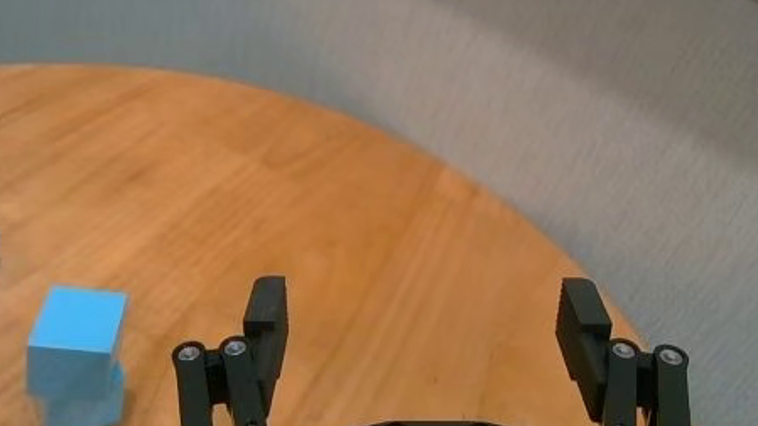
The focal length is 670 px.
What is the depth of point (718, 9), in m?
0.403
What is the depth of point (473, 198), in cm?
51.4
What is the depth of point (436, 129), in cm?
54.6
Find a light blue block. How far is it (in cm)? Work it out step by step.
Location: (73, 340)
Endpoints: (64, 399), (82, 289)
Span in pixels = √((82 − 64)² + (399 − 289)²) = 111 px
Real span ≈ 4.3 cm
Depth = focal length × real span ÷ span in pixels = 670 × 4.3 ÷ 111 = 26.0 cm
